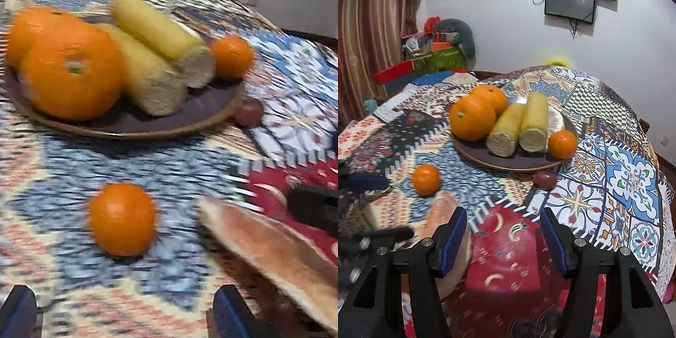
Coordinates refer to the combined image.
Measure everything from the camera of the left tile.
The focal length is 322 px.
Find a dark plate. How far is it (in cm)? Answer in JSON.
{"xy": [199, 110], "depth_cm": 21.4}
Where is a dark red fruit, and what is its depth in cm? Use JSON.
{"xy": [248, 111], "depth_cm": 20.9}
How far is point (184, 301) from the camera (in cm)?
13.5
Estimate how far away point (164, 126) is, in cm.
20.2
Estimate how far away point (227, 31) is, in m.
0.315
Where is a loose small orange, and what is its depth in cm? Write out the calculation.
Position in the image: (123, 219)
Edges: (123, 183), (123, 258)
Apparent size = 258 - 183 = 75 px
True size ≈ 3.4 cm
Distance from the camera = focal length × true size / apparent size = 322 × 3.4 / 75 = 14.6 cm
